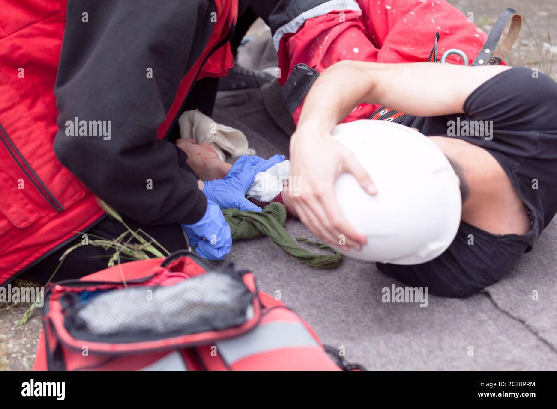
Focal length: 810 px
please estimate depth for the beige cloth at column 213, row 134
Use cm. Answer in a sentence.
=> I'd estimate 154 cm.
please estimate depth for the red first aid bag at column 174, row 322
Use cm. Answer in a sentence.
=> I'd estimate 96 cm.
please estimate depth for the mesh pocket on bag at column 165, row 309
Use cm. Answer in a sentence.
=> I'd estimate 97 cm.
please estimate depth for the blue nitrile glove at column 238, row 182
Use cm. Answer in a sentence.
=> I'd estimate 141 cm.
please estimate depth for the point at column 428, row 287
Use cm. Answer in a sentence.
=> I'd estimate 120 cm.
